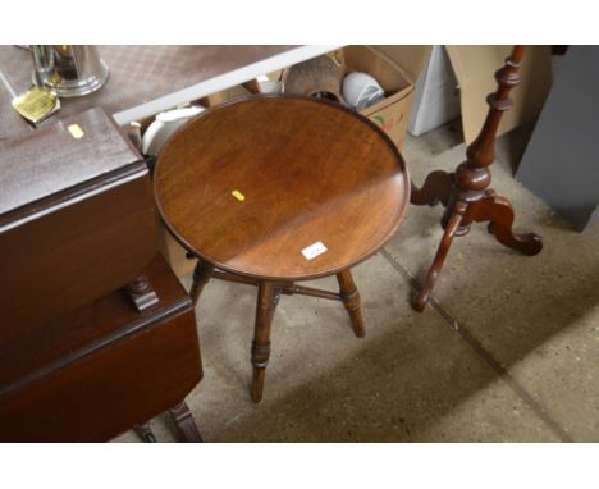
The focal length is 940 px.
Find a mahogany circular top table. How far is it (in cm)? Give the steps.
Position in the image: (282, 199)
Endpoints: (156, 196), (407, 204)
Size in pixels = sqrt((407 - 156)^2 + (204 - 196)^2) = 251 px
Physical size ≈ 46.0 cm
Depth = focal length * physical size / size in pixels = 940 * 46.0 / 251 = 172.3 cm
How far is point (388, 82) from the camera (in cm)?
225.2
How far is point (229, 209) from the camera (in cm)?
169.5
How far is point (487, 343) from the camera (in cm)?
212.8
